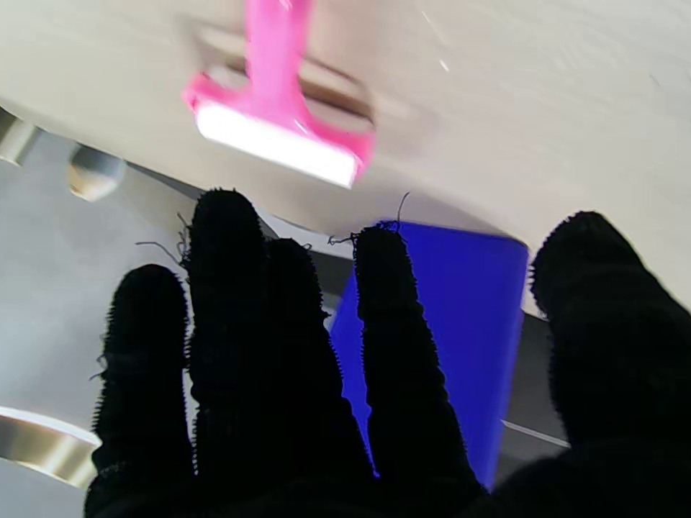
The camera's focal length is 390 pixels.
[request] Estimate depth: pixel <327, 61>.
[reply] 21.8 centimetres
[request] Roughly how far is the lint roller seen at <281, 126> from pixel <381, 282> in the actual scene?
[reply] 12.9 centimetres
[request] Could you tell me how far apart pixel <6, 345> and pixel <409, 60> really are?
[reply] 52.9 centimetres
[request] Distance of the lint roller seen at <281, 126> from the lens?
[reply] 21.4 centimetres
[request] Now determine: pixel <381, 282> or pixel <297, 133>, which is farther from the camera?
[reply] pixel <297, 133>
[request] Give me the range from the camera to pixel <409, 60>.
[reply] 19.9 centimetres
